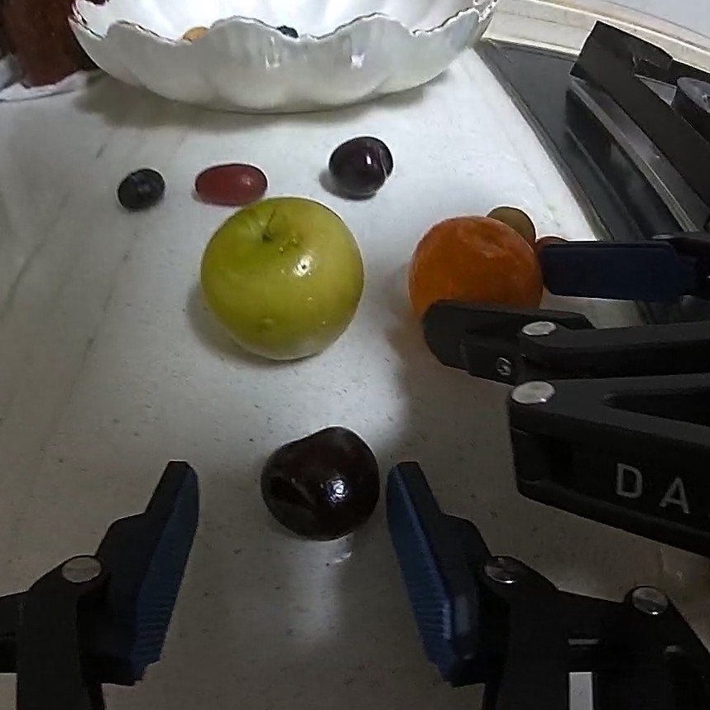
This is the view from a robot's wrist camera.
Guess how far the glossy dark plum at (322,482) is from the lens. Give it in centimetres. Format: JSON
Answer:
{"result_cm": 11.6}
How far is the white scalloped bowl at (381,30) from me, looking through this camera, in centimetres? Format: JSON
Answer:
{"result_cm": 19.9}
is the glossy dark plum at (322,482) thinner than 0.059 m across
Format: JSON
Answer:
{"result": true}
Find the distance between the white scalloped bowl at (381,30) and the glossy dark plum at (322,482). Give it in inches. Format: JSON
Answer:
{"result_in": 7.8}
